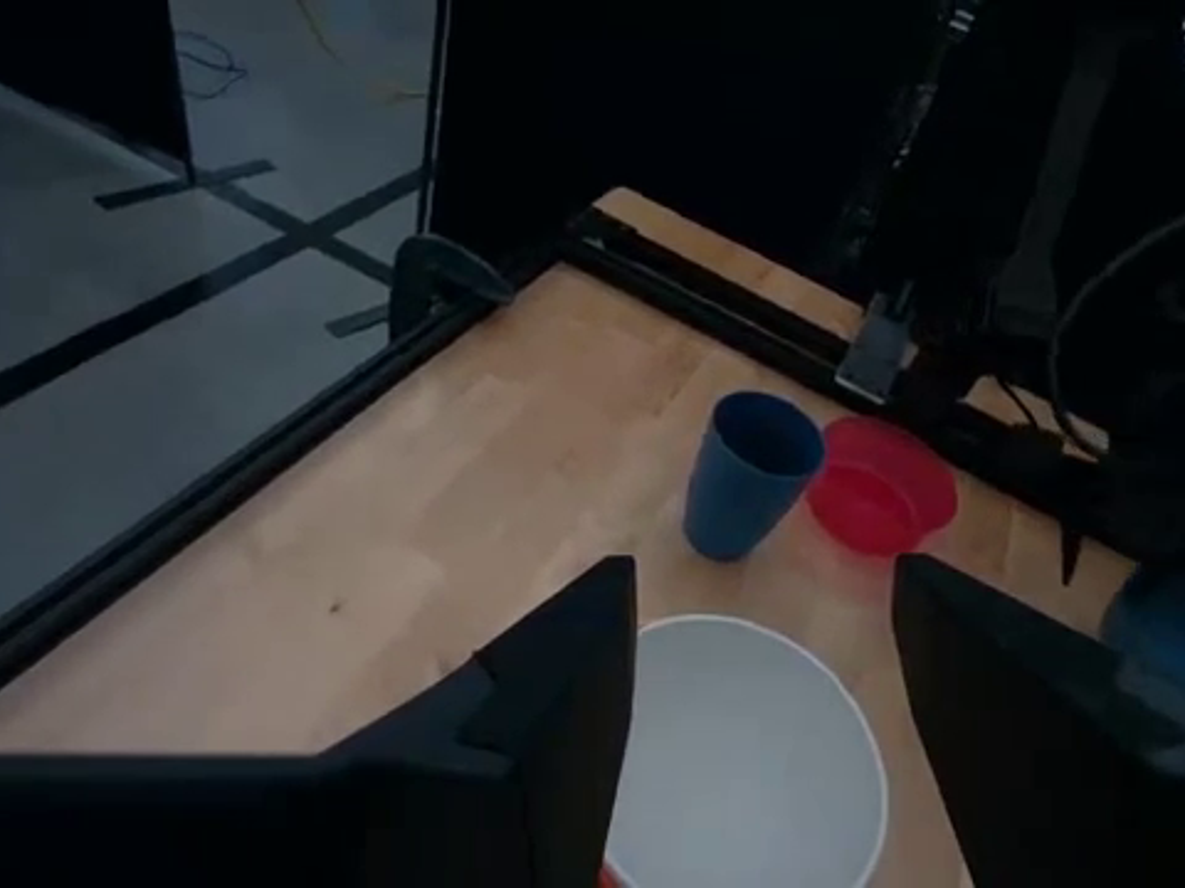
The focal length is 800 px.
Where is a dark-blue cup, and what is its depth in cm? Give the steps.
Pixel: (756, 501)
Edge pixels: (727, 558), (779, 401)
Size in the image = √((779 - 727)² + (558 - 401)²) = 165 px
Physical size ≈ 11.5 cm
Distance from the camera = focal length × physical size / size in the image = 800 × 11.5 / 165 = 55.8 cm
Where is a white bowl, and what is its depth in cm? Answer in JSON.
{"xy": [756, 793], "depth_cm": 38.5}
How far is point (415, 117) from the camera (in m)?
2.655
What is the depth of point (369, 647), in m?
0.448
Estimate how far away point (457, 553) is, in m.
0.510
